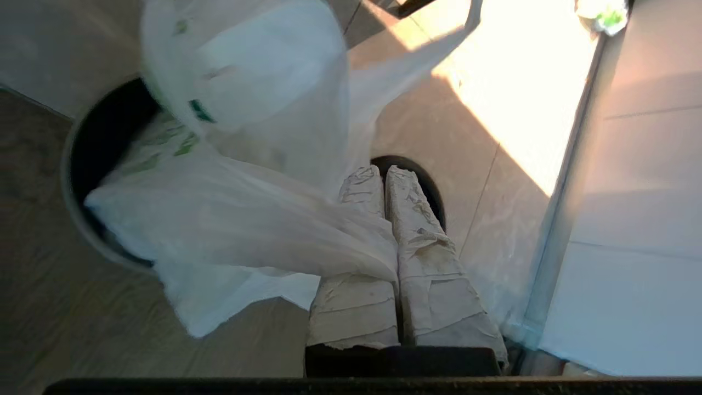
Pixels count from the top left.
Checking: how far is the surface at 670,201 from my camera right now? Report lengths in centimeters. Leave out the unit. 104.0
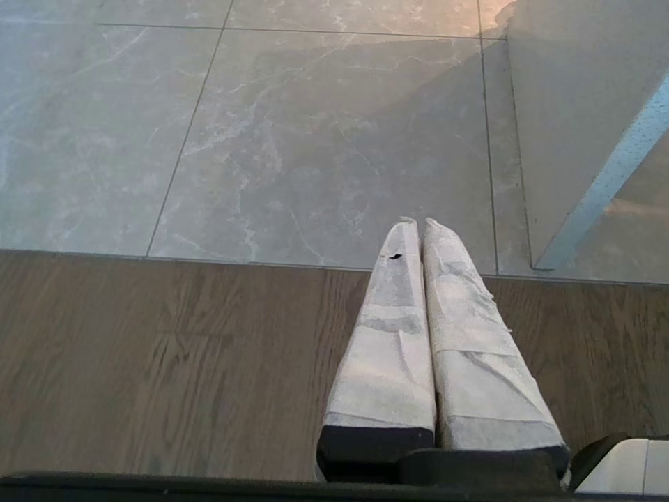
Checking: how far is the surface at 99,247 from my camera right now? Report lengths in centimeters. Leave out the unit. 85.5
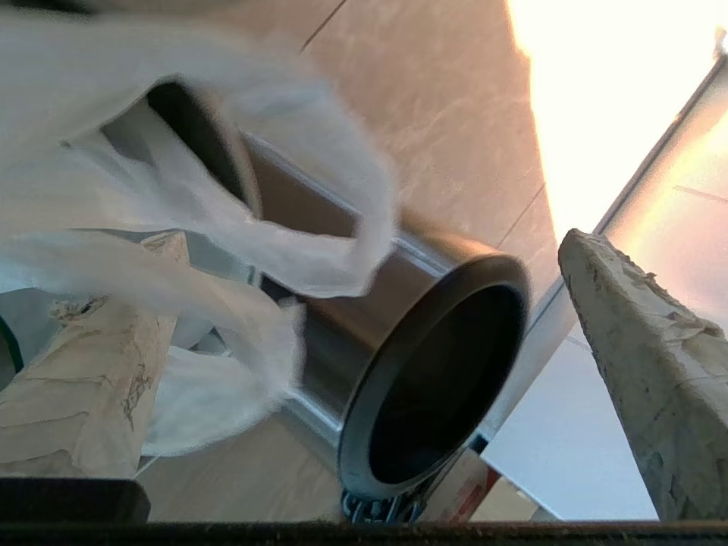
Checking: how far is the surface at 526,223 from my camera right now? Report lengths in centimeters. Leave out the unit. 108.6
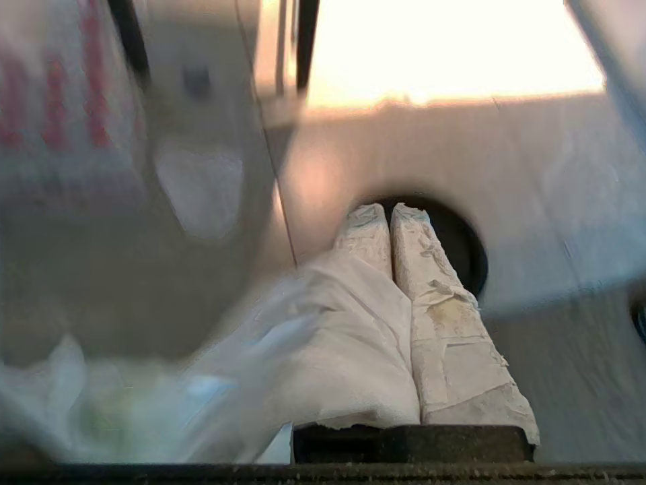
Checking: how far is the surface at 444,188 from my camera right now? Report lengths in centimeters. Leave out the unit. 100.7
